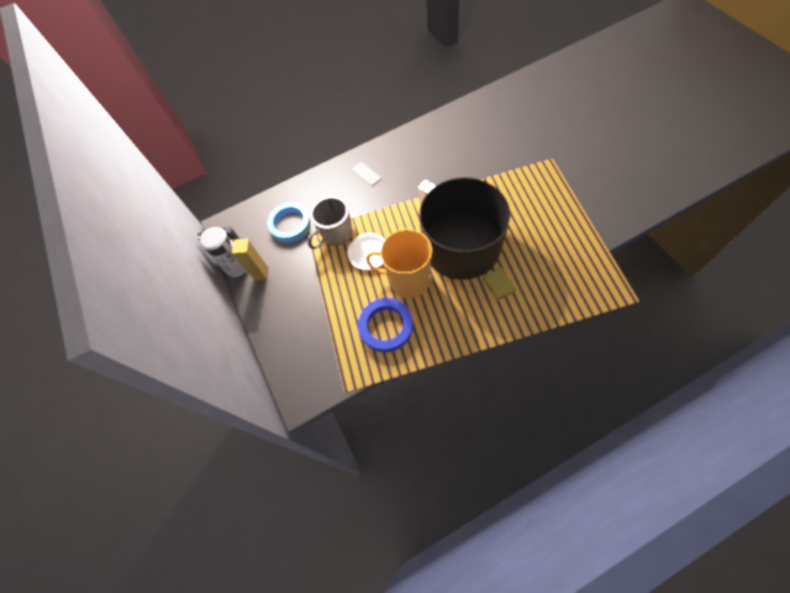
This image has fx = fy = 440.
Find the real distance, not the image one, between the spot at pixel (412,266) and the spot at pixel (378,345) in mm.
203 millimeters

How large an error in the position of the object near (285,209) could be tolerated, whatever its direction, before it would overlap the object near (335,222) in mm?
28 millimeters

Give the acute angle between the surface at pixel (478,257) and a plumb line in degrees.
1 degree

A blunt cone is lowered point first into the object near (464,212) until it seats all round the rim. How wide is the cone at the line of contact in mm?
176 millimeters

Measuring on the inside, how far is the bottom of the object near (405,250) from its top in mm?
123 millimeters

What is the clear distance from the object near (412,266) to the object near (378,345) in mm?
17 millimeters

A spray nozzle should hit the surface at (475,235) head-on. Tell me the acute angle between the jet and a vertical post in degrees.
0 degrees

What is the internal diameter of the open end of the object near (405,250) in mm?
96 millimeters

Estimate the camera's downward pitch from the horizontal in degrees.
64 degrees

